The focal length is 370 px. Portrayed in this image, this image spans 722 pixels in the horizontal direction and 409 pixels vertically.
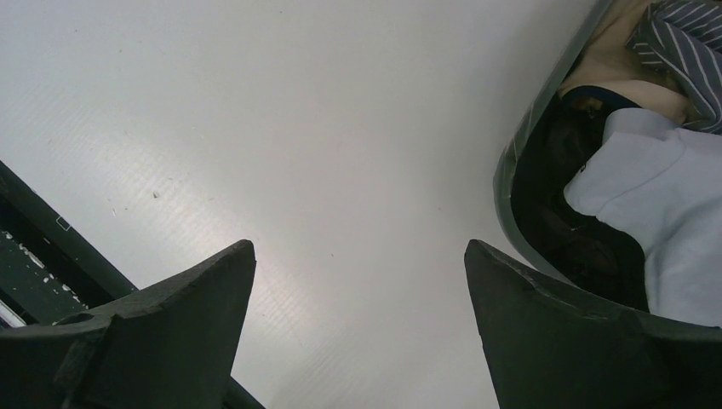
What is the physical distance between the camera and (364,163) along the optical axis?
0.298 m

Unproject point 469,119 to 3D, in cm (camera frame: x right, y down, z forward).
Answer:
(8.5, -6.8, 29.4)

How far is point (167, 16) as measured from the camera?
0.288m

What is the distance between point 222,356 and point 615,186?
22.5 centimetres

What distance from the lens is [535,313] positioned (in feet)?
0.294

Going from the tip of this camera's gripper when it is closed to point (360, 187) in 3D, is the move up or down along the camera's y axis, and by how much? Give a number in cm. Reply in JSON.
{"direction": "up", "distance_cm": 3.1}

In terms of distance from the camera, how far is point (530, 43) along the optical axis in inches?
11.35

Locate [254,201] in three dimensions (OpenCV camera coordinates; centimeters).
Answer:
(-8.9, -0.3, 30.1)

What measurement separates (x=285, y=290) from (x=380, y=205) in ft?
0.348

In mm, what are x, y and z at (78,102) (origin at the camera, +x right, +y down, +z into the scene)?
(-231, -83, 295)

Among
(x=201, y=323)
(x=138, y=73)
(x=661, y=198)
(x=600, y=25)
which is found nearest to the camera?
(x=201, y=323)

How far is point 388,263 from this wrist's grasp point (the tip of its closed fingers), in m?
0.160

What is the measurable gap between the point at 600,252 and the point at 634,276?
0.082 feet

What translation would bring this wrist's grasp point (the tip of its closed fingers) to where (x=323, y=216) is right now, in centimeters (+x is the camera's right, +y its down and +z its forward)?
(-3.1, -0.7, 15.2)

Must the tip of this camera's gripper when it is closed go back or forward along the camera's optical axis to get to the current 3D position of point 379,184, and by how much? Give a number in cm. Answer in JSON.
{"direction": "forward", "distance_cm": 15.0}

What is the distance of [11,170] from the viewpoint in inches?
11.88

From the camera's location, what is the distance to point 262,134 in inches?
11.66

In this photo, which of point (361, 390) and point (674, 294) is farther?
point (361, 390)

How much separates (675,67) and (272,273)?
0.318 metres

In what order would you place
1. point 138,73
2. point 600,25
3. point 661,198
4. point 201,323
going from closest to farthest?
1. point 201,323
2. point 661,198
3. point 600,25
4. point 138,73

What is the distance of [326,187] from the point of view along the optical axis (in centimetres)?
30.0

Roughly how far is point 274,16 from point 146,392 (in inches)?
11.24

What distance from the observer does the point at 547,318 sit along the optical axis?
0.083m

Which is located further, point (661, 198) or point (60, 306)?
point (60, 306)

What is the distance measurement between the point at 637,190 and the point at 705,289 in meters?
0.066

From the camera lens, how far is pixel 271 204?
0.301 meters
